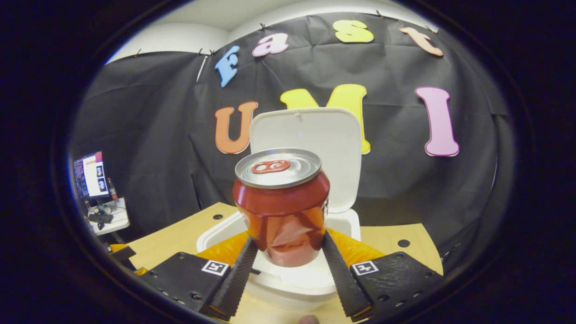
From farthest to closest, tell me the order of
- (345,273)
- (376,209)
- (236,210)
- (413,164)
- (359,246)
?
(236,210) > (376,209) > (413,164) > (359,246) > (345,273)

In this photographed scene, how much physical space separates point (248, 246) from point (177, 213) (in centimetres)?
114.6

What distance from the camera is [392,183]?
1.430 ft

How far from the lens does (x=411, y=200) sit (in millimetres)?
409

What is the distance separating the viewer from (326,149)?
0.755ft

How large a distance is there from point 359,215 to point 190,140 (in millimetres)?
1154

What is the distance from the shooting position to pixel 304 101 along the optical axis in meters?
0.55

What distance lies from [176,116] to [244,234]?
1.13 meters

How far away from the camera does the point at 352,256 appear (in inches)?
3.02

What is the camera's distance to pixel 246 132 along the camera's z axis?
70.7 centimetres

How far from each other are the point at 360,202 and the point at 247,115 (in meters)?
0.68

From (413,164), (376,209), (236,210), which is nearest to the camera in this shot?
(413,164)

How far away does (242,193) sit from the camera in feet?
0.27

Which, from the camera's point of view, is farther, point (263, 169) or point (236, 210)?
point (236, 210)

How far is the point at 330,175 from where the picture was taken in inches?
9.47

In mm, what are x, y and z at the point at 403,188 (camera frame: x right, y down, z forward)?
(424, 110, 418)

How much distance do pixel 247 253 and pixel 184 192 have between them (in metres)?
1.10

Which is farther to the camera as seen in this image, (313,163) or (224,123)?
(224,123)

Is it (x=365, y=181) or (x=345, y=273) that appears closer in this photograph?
(x=345, y=273)

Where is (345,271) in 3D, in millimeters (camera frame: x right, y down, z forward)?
(34, 74, 60)

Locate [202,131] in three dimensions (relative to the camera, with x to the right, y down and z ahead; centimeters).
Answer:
(-57.1, -23.6, 85.5)

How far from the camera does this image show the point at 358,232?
175 mm

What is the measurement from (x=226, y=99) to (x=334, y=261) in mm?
929
